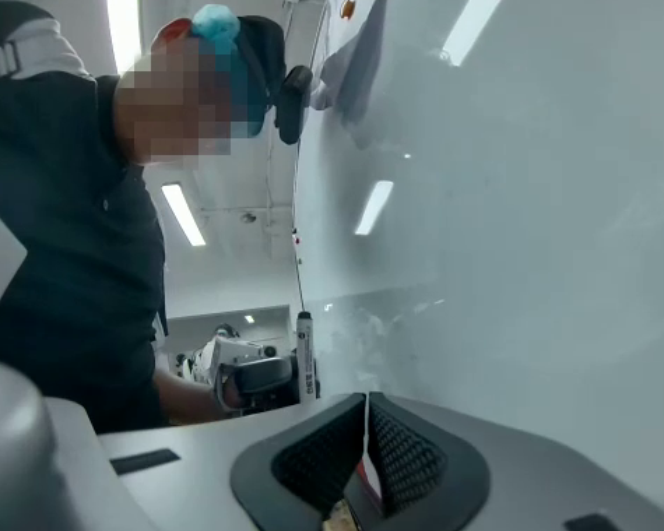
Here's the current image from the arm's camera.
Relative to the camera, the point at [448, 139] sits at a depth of 9 centimeters.
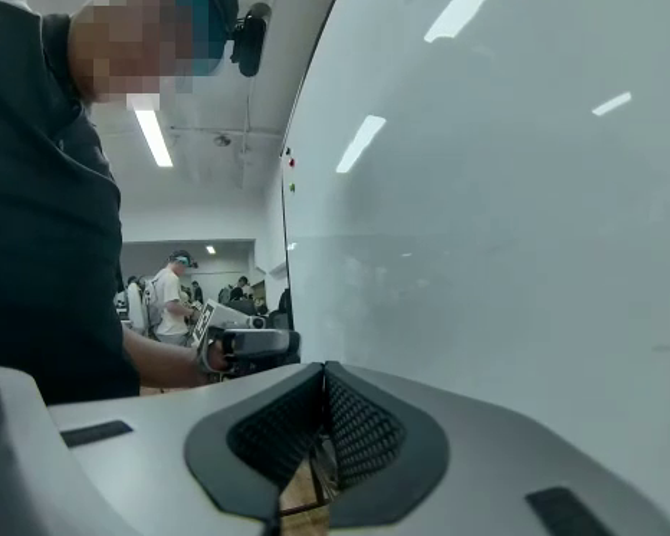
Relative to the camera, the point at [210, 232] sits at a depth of 320 centimeters.
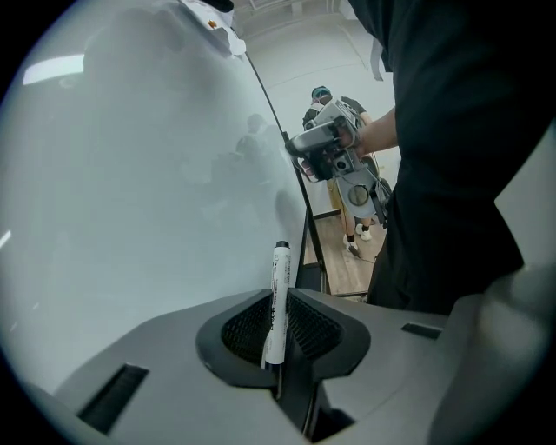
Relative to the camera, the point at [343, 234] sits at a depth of 161 centimeters.
